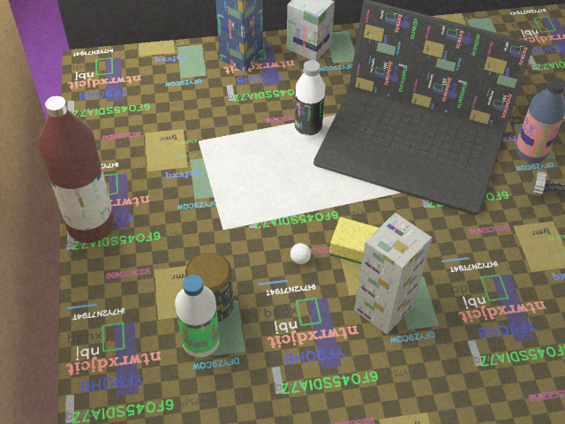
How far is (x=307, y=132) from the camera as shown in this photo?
1.605 metres

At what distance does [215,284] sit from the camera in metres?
1.290

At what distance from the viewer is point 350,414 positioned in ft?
4.193

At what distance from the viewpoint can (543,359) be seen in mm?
1340

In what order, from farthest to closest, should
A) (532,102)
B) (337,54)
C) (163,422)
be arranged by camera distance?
(337,54) → (532,102) → (163,422)

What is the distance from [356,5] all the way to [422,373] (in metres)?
1.028

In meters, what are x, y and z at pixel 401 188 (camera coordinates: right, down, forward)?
(0.224, -0.044, 1.539)

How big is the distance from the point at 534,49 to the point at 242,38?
0.652 meters

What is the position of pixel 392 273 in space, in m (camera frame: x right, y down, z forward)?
(0.166, 0.093, 1.232)

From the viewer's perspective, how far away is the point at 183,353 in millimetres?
1338

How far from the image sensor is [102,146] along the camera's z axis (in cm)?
161.1

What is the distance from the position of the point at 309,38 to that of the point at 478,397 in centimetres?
82.8

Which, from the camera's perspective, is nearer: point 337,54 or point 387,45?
point 387,45

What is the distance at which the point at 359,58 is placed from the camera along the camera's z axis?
64.79 inches

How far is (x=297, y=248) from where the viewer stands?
142.5cm

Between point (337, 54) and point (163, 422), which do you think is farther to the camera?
point (337, 54)

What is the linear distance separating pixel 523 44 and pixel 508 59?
0.040 m
